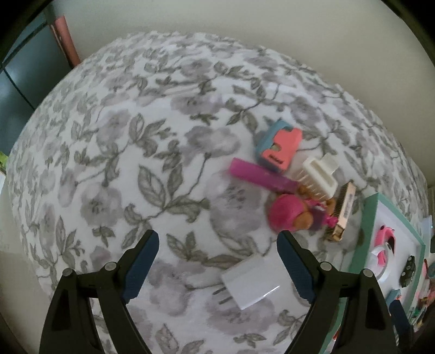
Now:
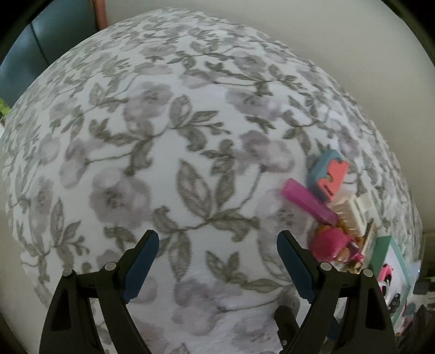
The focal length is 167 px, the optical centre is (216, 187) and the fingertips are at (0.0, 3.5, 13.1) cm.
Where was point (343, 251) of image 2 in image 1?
[302, 216]
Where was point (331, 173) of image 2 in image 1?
[279, 143]
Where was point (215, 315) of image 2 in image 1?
[185, 293]
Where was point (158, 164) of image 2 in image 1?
[124, 172]
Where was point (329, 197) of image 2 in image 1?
[279, 165]
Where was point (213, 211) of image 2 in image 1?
[167, 200]
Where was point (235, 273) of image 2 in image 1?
[194, 251]
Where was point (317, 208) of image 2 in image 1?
[269, 179]
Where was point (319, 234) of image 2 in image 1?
[272, 203]
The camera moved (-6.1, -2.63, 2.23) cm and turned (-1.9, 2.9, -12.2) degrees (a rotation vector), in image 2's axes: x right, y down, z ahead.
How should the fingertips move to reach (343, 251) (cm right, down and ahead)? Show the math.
In image 1: (302, 216)
Lens distortion: too large to triangulate
Depth ≈ 12.1 cm
Right of the camera ≈ 12.5 cm
Down from the camera ≈ 6.4 cm
Offset = (right, down, depth) - fingertips = (12.5, 6.4, 12.1) - (0.0, 3.5, 13.1) = (12.5, 2.9, -1.0) cm
Between the fingers? no
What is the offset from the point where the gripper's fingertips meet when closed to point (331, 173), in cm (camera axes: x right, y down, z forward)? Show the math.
In image 1: (279, 143)
Lens distortion: too large to triangulate
Depth ≈ 16.1 cm
Right of the camera ≈ 13.4 cm
Down from the camera ≈ -1.6 cm
Offset = (right, down, depth) - fingertips = (13.4, -1.6, 16.1) - (0.0, 3.5, 13.1) = (13.4, -5.1, 3.0) cm
Between the fingers? no
